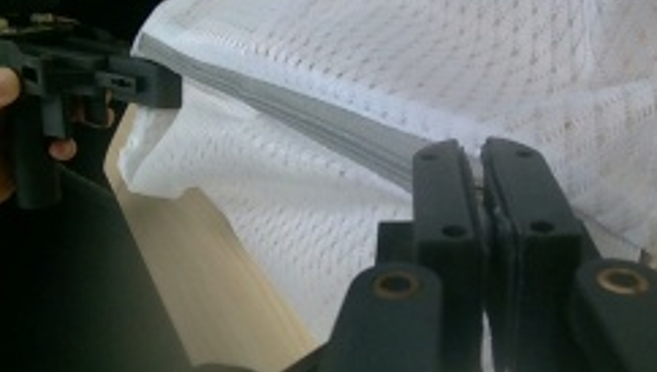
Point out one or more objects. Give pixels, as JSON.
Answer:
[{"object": "zipper", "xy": [294, 115]}]

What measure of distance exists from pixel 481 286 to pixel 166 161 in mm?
218

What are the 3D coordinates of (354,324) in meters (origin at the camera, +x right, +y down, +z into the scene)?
(0.003, 0.015, 0.064)

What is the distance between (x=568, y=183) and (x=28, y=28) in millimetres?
298

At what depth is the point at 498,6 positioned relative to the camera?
16.2 cm

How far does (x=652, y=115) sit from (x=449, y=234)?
65mm

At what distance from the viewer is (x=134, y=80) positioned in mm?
295

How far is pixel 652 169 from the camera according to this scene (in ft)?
0.367

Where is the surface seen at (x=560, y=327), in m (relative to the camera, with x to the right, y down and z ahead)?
(0.031, 0.019, 0.075)

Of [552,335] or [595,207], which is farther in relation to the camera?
[595,207]

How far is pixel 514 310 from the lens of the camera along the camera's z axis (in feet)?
0.255

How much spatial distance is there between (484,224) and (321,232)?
0.112 meters

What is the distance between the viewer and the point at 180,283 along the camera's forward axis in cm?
36.4

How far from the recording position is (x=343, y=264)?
18.5cm

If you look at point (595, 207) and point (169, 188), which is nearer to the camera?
point (595, 207)

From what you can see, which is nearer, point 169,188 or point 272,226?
point 272,226

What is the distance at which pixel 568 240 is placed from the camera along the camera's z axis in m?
0.073

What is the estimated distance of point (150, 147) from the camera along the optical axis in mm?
291
